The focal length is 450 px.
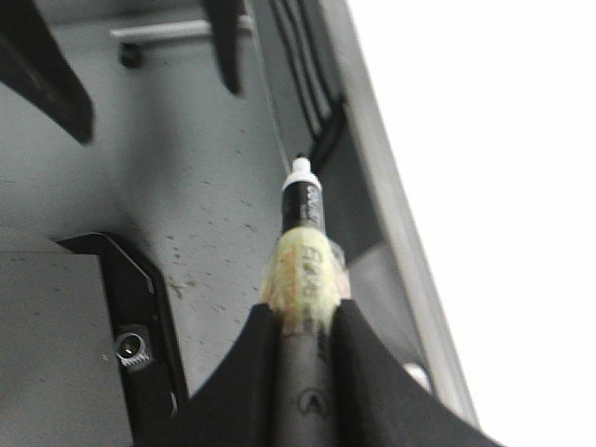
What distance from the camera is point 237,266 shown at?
1.069 m

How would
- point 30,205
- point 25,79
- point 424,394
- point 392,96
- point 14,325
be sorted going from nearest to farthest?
point 424,394 → point 25,79 → point 392,96 → point 14,325 → point 30,205

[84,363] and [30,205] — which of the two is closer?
[84,363]

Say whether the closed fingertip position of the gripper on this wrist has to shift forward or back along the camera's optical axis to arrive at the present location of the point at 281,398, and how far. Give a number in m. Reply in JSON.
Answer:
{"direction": "back", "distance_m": 0.024}

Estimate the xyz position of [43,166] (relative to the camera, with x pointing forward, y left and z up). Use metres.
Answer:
(1.106, 0.621, 0.114)

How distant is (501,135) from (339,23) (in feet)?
0.457

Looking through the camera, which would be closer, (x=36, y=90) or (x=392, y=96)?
(x=36, y=90)

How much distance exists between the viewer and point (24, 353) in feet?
1.903

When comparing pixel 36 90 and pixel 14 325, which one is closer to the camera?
pixel 36 90

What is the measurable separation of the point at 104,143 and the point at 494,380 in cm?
109.9

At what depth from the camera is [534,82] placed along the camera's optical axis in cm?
24.0

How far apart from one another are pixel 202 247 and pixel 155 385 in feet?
1.054

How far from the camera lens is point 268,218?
111.7cm

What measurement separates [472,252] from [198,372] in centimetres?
86.3

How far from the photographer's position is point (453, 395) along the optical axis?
0.852 feet

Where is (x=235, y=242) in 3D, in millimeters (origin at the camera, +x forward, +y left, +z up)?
(1086, 159, -69)

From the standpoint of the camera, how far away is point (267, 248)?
109.4cm

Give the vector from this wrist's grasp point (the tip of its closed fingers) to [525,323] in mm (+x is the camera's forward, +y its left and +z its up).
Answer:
(121, -115, -25)

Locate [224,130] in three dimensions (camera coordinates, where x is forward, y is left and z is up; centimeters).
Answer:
(117.3, 19.8, 21.3)

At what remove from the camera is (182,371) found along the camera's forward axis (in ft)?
3.195

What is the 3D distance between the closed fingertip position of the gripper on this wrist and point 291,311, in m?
0.009

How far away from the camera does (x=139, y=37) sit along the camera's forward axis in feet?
4.004

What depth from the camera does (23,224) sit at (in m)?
1.053

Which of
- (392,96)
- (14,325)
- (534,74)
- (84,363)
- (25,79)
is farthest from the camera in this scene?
(84,363)

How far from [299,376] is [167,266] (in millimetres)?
1005

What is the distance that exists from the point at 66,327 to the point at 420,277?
59.8cm

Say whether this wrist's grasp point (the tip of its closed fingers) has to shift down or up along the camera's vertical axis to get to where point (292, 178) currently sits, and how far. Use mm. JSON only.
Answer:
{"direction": "up", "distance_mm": 45}
